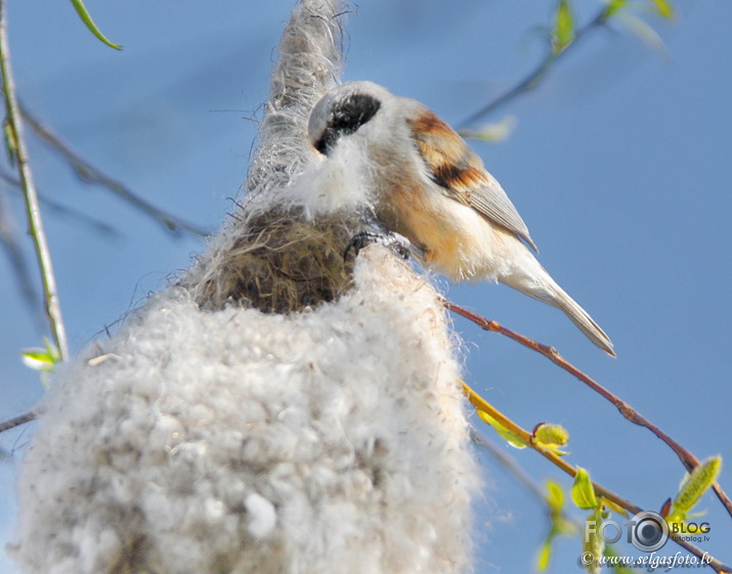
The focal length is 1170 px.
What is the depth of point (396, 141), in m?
0.33
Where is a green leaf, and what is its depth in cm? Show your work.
Location: (695, 487)
Endpoints: (670, 521), (719, 456)
Size in pixels = sqrt((719 - 670)^2 + (521 - 456)^2) = 81 px
Real size: about 1.8 cm
Depth = focal length * real size / size in pixels = 1170 * 1.8 / 81 = 26.0 cm
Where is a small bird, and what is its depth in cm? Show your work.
Location: (434, 192)
Endpoints: (327, 94), (612, 355)
Size in pixels = sqrt((612 - 327)^2 + (355 - 94)^2) = 386 px
Real size: about 11.1 cm
Depth = focal length * real size / size in pixels = 1170 * 11.1 / 386 = 33.6 cm
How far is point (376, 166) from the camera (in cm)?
32.5
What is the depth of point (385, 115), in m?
0.34
